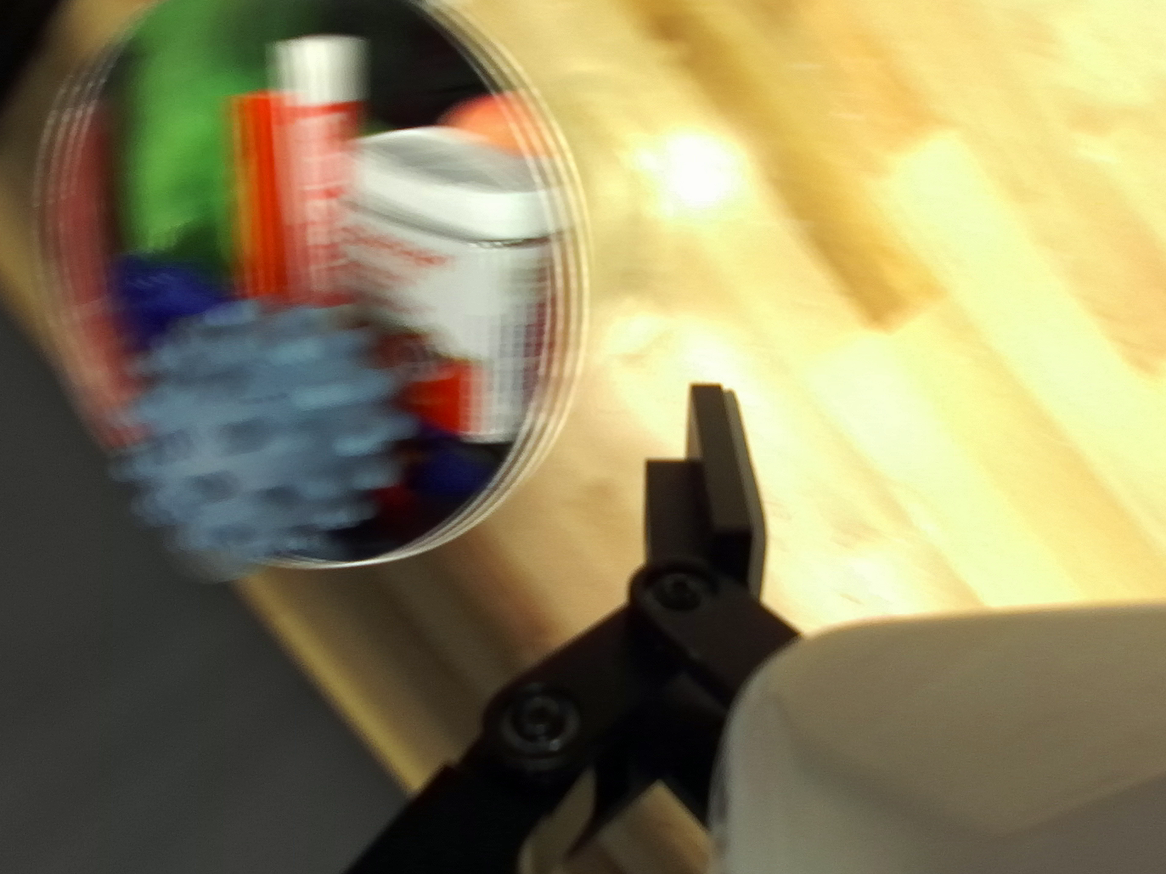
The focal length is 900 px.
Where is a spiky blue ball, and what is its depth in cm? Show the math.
Position in the image: (260, 431)
Edges: (160, 341), (363, 522)
Span in pixels = sqrt((363 - 160)**2 + (522 - 341)**2) = 272 px
Physical span ~ 7.6 cm
Distance = focal length * physical span / span in pixels = 900 * 7.6 / 272 = 25.1 cm
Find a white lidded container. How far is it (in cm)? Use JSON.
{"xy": [461, 228], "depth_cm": 25.6}
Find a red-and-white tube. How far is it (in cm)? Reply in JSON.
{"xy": [316, 171], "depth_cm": 27.9}
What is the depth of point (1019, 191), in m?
0.357
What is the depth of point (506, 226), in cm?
24.8
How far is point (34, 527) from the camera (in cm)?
47.3
